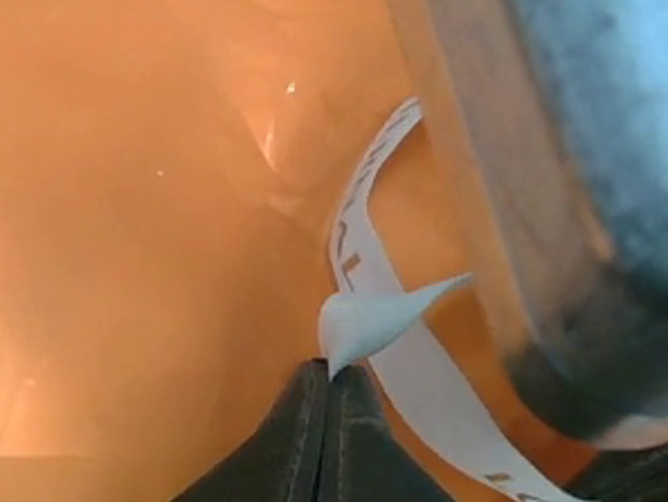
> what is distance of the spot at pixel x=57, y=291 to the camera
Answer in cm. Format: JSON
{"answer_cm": 18.1}
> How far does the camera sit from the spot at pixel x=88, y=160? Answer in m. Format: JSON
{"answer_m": 0.189}
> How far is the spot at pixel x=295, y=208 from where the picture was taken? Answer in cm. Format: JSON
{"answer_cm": 20.7}
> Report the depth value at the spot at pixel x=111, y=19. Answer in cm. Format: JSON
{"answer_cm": 19.9}
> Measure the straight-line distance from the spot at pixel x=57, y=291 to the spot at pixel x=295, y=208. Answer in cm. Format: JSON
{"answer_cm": 5.7}
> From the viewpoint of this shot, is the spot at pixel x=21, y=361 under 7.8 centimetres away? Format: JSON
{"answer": false}
